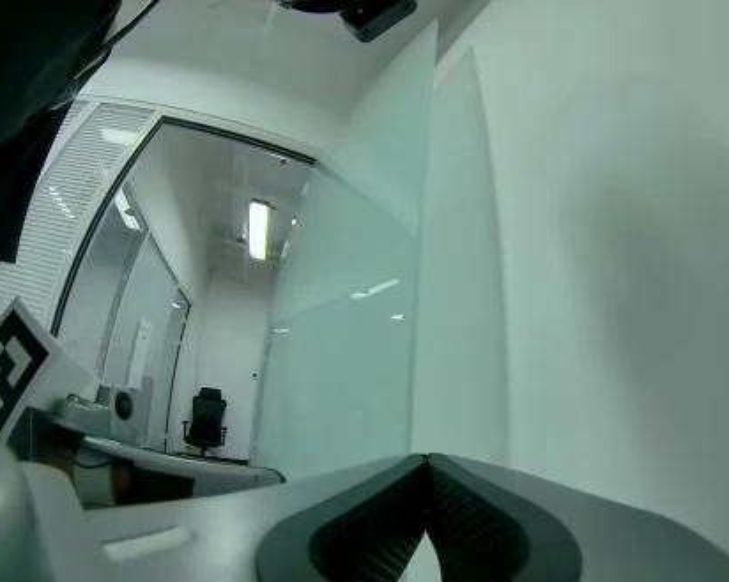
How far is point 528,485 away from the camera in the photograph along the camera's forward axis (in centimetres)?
5.8

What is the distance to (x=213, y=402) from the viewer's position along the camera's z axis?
3.093 meters

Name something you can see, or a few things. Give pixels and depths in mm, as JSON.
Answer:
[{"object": "office chair", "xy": [206, 413], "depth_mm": 2973}]

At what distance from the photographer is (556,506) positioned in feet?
0.147

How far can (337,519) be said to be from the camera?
5.7 cm

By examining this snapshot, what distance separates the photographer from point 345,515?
0.193 feet

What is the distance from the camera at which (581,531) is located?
1.33 inches
